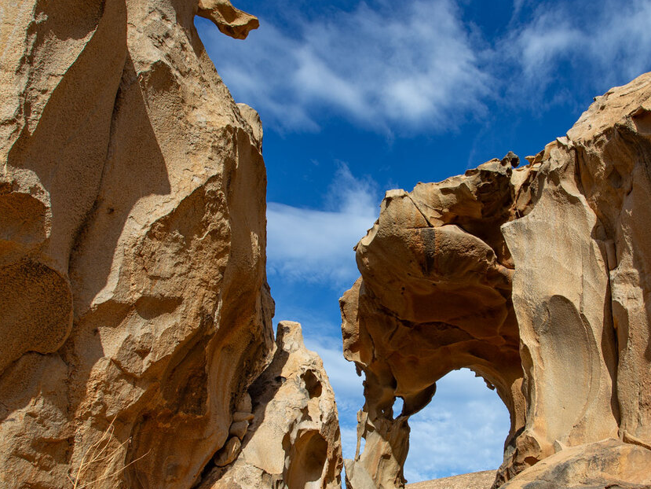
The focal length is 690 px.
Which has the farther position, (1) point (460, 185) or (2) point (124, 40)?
(1) point (460, 185)

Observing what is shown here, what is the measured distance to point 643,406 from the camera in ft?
17.0

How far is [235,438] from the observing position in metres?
7.22

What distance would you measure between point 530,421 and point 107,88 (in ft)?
15.1

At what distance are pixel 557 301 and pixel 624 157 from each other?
1464 millimetres

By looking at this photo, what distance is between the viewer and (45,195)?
442cm

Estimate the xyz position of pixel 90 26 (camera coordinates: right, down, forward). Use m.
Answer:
(-1.58, -1.48, 4.95)

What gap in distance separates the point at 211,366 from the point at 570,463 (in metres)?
3.46

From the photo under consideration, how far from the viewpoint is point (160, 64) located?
574 cm

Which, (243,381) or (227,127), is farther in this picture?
(243,381)

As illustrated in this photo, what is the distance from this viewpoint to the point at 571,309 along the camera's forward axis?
20.4 ft

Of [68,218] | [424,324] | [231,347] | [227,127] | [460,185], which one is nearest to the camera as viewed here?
[68,218]

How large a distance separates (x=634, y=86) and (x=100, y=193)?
4.74 meters

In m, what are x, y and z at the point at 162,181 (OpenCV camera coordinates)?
(-1.27, -0.49, 5.68)

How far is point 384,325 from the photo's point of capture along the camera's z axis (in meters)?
11.3

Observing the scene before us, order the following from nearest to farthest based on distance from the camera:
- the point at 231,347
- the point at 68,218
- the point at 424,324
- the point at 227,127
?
1. the point at 68,218
2. the point at 227,127
3. the point at 231,347
4. the point at 424,324

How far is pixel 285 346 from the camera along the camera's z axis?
956 centimetres

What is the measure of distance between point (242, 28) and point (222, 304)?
116 inches

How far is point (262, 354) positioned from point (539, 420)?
3287mm

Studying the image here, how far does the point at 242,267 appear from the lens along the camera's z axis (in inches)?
263

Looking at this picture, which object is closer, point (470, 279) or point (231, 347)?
point (231, 347)

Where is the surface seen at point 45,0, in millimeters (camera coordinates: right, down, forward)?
(-1719, -1509, 4526)

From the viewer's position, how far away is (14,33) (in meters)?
4.37
